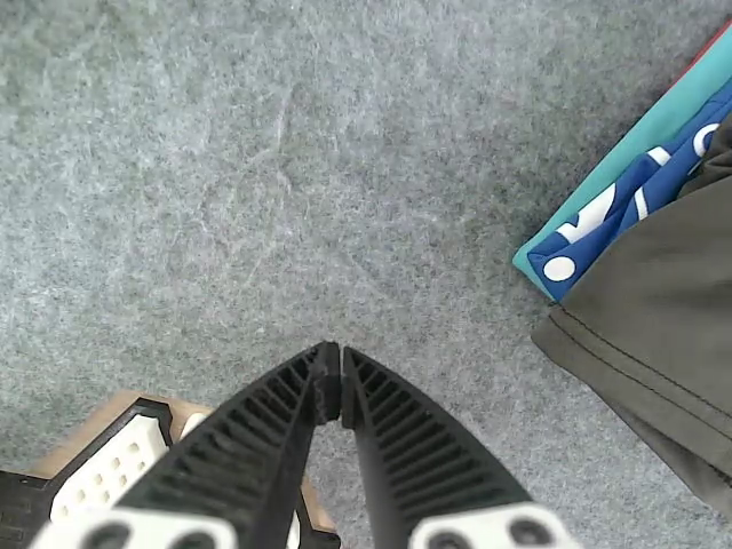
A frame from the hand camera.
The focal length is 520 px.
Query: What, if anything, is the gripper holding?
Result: Nothing; its fingers are closed and empty.
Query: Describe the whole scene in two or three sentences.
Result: A black ribbed gripper with white parts at its base reaches in from the bottom over a mottled grey, felt-like surface. On the right lie pieces of fabric: a dark olive-grey one, a blue one with white markings, a teal one and a sliver of red. In the lower left corner is part of a black, white and tan object with small dots or holes on its white part.
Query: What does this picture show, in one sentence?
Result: It shows a black ribbed gripper above a grey felt-like surface, with several coloured fabrics at the right and a partly visible black, white and tan object at the lower left.
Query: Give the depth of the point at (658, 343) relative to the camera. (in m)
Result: 0.187 metres
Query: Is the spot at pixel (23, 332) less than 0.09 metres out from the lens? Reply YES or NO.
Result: NO
